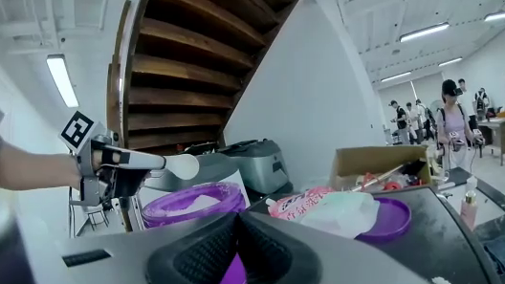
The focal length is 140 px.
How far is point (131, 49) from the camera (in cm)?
71.5
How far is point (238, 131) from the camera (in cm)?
186.6
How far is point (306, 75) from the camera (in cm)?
123.8
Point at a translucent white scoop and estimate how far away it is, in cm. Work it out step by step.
Position in the image: (185, 166)
Edges: (182, 154), (182, 179)
Size in pixels = 179 - 154 = 25 px
True size ~ 4.7 cm
Distance = focal length * true size / size in pixels = 140 * 4.7 / 25 = 26.3 cm
